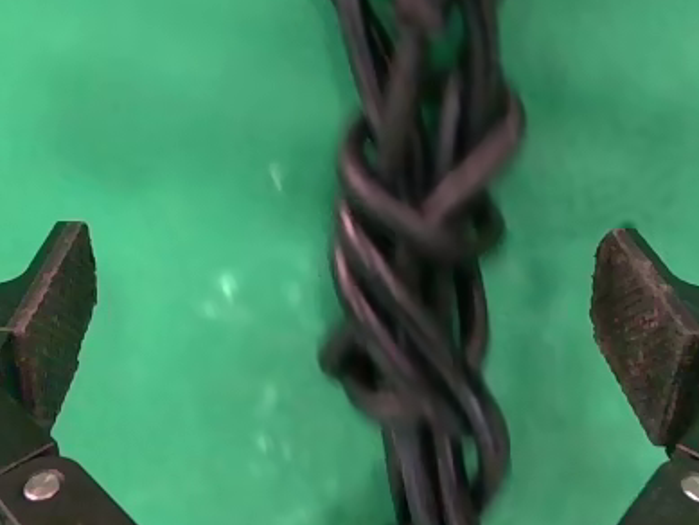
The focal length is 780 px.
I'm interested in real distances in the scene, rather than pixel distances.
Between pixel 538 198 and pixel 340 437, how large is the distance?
0.258 ft

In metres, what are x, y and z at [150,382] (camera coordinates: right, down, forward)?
(-0.053, 0.031, 0.205)

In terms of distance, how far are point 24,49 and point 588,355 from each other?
159 mm

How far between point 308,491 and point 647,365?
0.342 feet

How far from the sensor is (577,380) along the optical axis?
19.8 centimetres

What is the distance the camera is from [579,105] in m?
0.18

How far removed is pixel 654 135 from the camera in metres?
0.18

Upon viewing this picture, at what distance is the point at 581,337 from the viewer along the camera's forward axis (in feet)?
0.64

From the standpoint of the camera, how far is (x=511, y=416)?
0.663 feet

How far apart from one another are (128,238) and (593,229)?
0.12 m

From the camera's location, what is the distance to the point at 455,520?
191 millimetres

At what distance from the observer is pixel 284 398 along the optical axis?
0.671 ft

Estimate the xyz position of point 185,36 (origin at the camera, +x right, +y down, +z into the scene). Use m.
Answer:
(-0.040, -0.055, 0.186)

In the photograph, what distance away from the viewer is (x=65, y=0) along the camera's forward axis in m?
0.18

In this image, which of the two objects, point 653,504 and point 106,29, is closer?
point 653,504

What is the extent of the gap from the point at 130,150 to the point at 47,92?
26 mm

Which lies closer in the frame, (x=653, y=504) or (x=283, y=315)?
(x=653, y=504)

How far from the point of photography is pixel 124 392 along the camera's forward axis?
0.21 m

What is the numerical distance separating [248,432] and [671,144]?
0.413 feet

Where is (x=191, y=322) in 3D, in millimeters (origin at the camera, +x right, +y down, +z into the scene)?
(-41, 15, 201)
